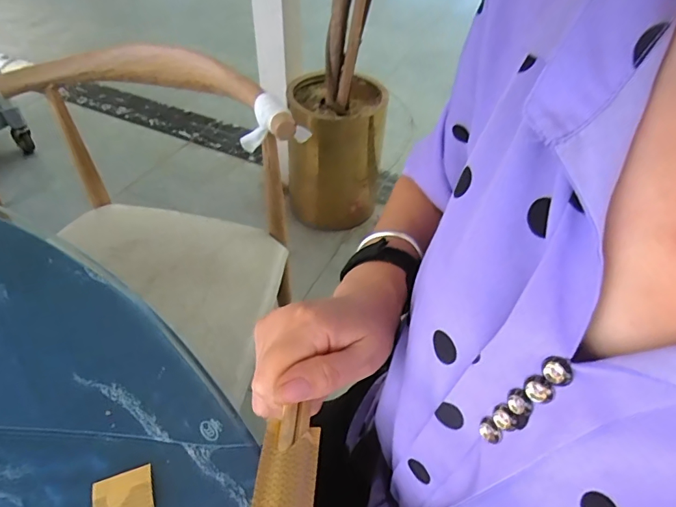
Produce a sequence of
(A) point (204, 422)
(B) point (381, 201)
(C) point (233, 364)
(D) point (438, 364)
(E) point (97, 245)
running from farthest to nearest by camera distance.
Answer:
(B) point (381, 201)
(E) point (97, 245)
(C) point (233, 364)
(A) point (204, 422)
(D) point (438, 364)

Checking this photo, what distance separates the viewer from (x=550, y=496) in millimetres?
198

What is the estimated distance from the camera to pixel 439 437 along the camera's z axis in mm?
250

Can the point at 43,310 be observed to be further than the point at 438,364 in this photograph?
Yes

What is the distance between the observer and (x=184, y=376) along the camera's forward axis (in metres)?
0.308

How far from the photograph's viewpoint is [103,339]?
1.075 ft

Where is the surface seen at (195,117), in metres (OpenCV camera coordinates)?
(-0.589, -0.562, 1.900)

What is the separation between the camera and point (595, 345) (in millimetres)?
189

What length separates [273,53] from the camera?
1339 mm

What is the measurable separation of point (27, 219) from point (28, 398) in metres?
1.192

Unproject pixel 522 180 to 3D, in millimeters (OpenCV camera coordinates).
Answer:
(83, -33, 205)

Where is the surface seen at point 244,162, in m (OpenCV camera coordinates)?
(-0.346, -0.338, 1.697)

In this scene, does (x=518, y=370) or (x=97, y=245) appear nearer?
(x=518, y=370)

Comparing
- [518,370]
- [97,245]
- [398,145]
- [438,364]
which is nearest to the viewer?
[518,370]

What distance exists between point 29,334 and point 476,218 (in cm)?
31.8

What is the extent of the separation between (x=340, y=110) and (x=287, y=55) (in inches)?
11.84

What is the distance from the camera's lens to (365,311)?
0.280 meters

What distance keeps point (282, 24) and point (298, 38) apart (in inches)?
5.60

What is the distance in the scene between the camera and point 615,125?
168 millimetres

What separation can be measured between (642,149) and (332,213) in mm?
1279

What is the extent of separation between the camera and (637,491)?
0.553ft

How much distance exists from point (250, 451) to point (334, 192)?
3.773 ft

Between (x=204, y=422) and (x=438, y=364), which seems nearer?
(x=438, y=364)
